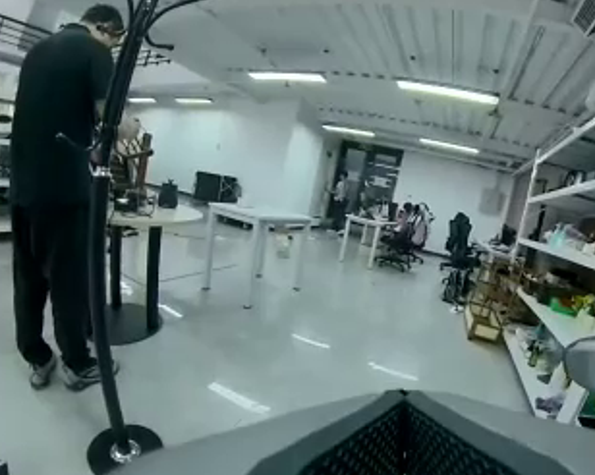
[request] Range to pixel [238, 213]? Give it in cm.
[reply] approx. 243.4 cm
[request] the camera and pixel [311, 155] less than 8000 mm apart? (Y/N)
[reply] Y
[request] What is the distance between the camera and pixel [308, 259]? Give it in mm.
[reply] approx. 4481 mm
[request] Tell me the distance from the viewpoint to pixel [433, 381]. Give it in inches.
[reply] approx. 62.4 in
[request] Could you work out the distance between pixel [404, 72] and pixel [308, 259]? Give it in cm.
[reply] approx. 303.5 cm
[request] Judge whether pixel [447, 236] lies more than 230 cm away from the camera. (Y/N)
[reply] Y
